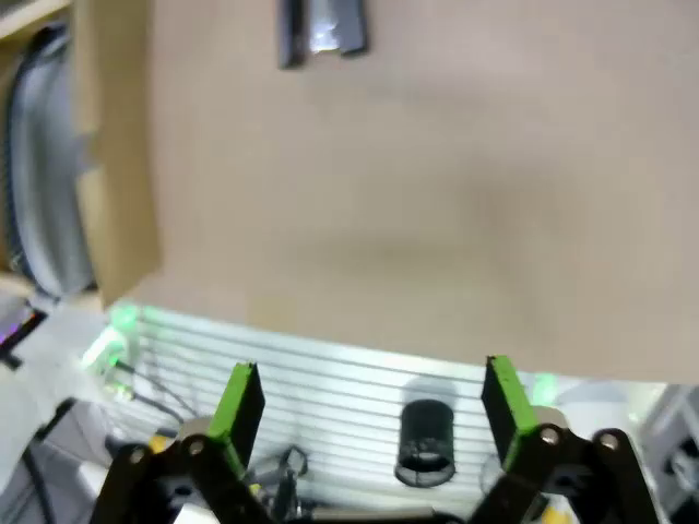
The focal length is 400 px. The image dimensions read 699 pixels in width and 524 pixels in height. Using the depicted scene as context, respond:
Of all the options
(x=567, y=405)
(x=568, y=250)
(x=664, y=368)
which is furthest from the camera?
(x=567, y=405)

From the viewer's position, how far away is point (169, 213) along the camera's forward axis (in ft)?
1.028

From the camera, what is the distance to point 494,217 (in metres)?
0.269

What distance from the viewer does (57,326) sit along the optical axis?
494 millimetres

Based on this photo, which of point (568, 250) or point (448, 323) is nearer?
point (568, 250)

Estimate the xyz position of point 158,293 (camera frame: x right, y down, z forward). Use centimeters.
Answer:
(-18.2, 2.2, 35.3)

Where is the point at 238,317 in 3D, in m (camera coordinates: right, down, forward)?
(-0.099, 0.042, 0.347)

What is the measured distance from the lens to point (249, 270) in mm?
322

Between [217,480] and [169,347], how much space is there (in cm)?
55.6

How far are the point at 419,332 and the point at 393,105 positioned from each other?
0.584ft

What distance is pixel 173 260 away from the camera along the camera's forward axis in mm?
333

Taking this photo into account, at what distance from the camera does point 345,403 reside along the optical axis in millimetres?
564

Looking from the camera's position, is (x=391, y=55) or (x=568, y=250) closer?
(x=391, y=55)

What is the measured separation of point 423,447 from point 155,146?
44.8 cm

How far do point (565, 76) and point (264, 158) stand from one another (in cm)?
22.0

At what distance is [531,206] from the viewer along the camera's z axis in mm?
261

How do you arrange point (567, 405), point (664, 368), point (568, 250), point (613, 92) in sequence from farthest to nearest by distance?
point (567, 405), point (664, 368), point (568, 250), point (613, 92)

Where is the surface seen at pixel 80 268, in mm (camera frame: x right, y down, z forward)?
(-207, -2, 260)

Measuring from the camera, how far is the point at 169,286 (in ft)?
1.138

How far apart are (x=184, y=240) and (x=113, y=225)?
71mm

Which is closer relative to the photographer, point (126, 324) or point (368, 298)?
point (368, 298)

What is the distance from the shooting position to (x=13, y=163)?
0.639 feet

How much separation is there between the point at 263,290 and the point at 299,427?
1.187 ft
